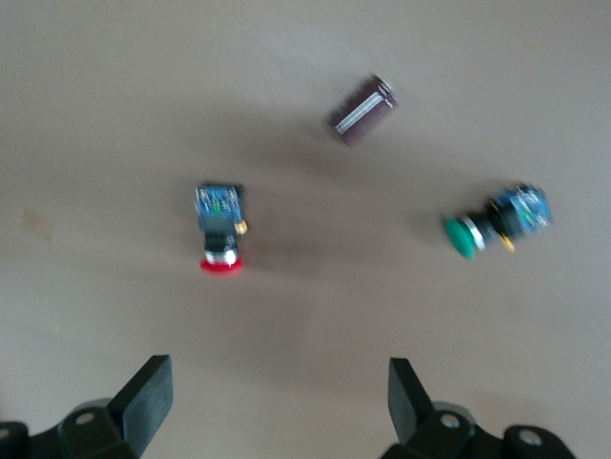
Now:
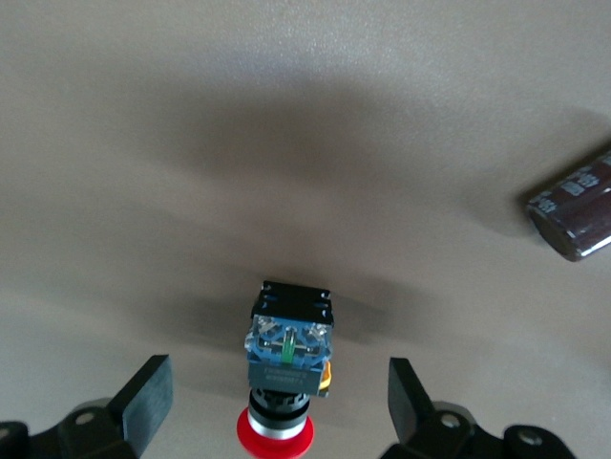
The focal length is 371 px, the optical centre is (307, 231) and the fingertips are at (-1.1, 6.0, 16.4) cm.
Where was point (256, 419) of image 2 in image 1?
[208, 253]
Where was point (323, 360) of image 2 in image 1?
[236, 213]
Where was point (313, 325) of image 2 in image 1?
[227, 192]
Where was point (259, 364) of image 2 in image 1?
[203, 217]
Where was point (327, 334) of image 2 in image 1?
[236, 198]
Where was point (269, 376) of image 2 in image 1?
[209, 223]
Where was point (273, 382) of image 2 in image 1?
[211, 226]
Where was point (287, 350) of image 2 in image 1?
[217, 208]
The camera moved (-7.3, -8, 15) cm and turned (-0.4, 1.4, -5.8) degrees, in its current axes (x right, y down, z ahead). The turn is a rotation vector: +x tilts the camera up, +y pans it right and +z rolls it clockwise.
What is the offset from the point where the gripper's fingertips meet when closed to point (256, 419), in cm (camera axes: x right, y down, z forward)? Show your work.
In image 1: (208, 253)
Lens distortion: small
Corrected for the turn = (208, 253) rotated by (0.4, -1.4, 5.8) degrees = (197, 240)
Disparity in y = 240 − 419 = -179 px
Pixels from centre = 240 − 231 = 9 px
Depth = (focal length × move down − pixels from centre × move ahead) / disparity = (371 × (-8) − 9 × 15) / (-179) = (-2968 − 135) / (-179) = -3103 / (-179) = 17.3 cm
Right of the camera = (x − centre x) × depth / focal length = (256 − 307) × 17.3 / 371 = -2.4 cm
Down from the camera = (y − centre y) × depth / focal length = (419 − 231) × 17.3 / 371 = 8.8 cm
Offset = (right, down, depth) − fingertips = (-2.4, 8.8, 17.3) − (-1.1, 6.0, 16.4) = (-1.3, 2.8, 0.9) cm
Is that point where the fingertips would close? no
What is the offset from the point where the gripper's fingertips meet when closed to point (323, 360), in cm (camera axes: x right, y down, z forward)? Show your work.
In image 1: (236, 213)
Lens distortion: small
Corrected for the turn = (236, 213) rotated by (0.4, -1.4, 5.8) degrees = (229, 203)
Disparity in y = 203 − 360 = -157 px
Pixels from centre = 203 − 231 = -28 px
Depth = (focal length × move down − pixels from centre × move ahead) / disparity = (371 × (-8) − (-28) × 15) / (-157) = (-2968 − (-420)) / (-157) = -2548 / (-157) = 16.2 cm
Right of the camera = (x − centre x) × depth / focal length = (323 − 307) × 16.2 / 371 = 0.7 cm
Down from the camera = (y − centre y) × depth / focal length = (360 − 231) × 16.2 / 371 = 5.6 cm
Offset = (right, down, depth) − fingertips = (0.7, 5.6, 16.2) − (-1.1, 6.0, 16.4) = (1.8, -0.4, -0.2) cm
Is that point where the fingertips would close? yes
